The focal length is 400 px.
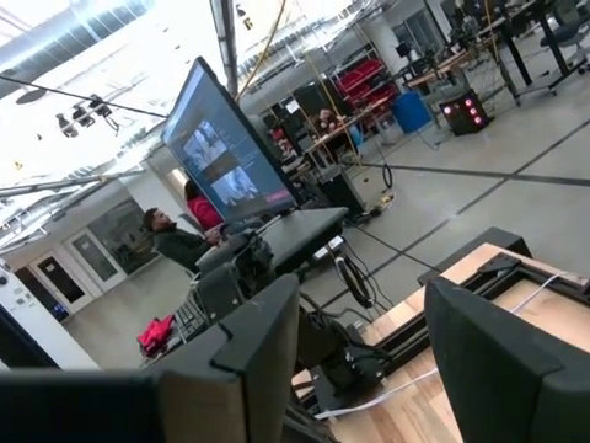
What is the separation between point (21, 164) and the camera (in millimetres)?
4280

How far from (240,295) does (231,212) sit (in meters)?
1.095

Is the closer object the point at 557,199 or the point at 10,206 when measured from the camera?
the point at 557,199

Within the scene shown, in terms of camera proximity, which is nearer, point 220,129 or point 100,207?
point 220,129

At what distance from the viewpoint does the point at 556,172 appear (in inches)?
107.49

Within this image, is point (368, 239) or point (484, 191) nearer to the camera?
point (484, 191)

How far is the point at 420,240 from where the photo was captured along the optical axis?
306.9 cm

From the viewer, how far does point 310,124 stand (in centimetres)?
497.1

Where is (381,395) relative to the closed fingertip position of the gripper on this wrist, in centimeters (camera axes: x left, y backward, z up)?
(-12.5, -53.8, -26.8)

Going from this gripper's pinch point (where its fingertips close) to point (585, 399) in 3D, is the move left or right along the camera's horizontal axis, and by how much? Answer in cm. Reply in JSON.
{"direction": "right", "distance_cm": 1.7}

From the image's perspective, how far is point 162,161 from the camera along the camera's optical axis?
4.925 metres

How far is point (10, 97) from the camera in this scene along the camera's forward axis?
330.4 cm

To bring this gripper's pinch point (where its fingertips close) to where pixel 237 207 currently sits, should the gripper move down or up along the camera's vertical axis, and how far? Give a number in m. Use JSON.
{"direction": "up", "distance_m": 0.067}

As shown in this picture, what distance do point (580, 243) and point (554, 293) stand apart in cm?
173.2

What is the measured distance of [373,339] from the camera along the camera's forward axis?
2.623ft

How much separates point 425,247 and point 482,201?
0.620 metres

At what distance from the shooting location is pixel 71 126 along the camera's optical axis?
446.6cm

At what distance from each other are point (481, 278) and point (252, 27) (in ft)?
15.890

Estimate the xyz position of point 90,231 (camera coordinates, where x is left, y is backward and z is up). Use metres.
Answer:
(2.344, -4.755, -0.121)

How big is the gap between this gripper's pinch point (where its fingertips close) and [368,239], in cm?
368.4

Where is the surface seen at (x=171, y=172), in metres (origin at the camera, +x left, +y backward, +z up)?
(1.489, -4.966, 0.589)

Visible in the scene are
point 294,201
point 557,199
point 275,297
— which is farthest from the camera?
point 557,199

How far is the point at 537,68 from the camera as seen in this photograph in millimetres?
4797

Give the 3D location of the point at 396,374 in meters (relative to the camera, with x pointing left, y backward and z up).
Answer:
(-0.174, -0.671, -0.262)

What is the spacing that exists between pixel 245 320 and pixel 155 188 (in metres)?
5.121

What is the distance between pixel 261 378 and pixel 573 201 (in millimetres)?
2841

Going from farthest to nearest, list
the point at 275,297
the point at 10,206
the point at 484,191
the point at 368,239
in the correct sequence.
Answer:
1. the point at 10,206
2. the point at 368,239
3. the point at 484,191
4. the point at 275,297
